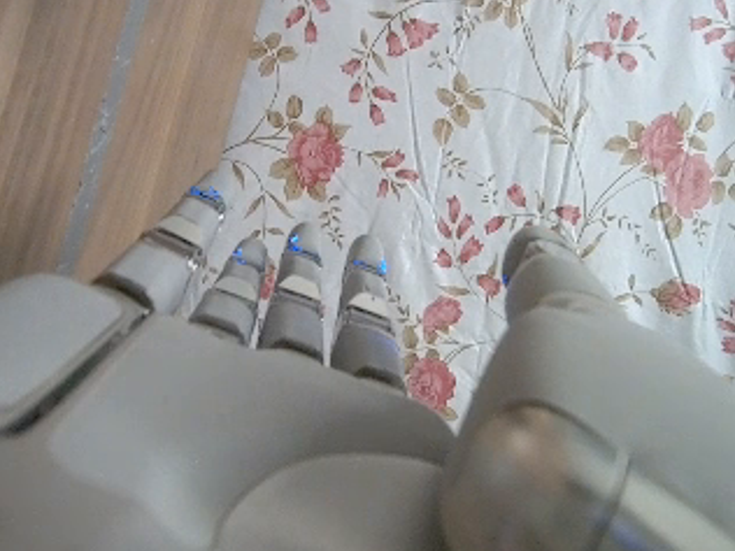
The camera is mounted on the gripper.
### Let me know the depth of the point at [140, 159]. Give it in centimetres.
28.1 centimetres

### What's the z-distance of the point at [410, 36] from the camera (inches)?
20.5 inches

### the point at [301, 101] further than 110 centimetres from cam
No

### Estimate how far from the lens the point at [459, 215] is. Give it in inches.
21.0 inches

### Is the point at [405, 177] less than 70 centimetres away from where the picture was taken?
Yes

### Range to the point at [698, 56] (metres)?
0.565 metres

